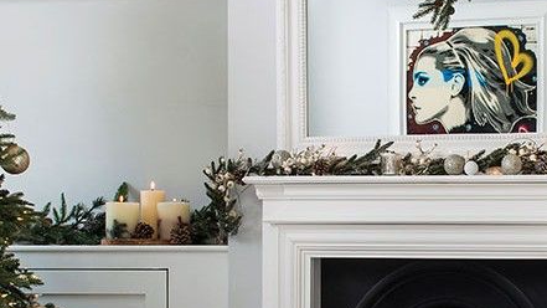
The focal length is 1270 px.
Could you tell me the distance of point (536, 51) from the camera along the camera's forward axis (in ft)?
11.7

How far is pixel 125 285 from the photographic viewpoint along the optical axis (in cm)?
390

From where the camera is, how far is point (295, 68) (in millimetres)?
3762

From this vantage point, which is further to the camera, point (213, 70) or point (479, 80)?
point (213, 70)

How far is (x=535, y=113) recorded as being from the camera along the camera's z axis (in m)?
3.58

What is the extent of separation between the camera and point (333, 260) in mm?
3762

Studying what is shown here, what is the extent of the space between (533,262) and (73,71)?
69.4 inches

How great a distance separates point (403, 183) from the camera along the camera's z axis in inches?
141

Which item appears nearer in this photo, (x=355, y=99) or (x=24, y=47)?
(x=355, y=99)

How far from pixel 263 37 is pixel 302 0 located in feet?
0.54

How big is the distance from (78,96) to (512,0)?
5.28ft

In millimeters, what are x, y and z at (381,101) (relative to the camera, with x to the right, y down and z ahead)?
(316, -154, 3710)

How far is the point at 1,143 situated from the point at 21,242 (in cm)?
95

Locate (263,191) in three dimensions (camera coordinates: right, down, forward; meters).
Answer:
(-0.03, 0.11, 3.71)

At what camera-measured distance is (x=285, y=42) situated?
377 cm

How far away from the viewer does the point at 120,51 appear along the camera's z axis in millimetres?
4405

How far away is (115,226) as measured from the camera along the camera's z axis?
158 inches

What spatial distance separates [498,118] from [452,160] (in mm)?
199

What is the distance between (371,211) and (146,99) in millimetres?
1103

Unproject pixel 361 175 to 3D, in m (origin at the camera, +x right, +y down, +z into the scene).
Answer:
(0.25, 0.06, 3.63)

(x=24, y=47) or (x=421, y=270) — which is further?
(x=24, y=47)
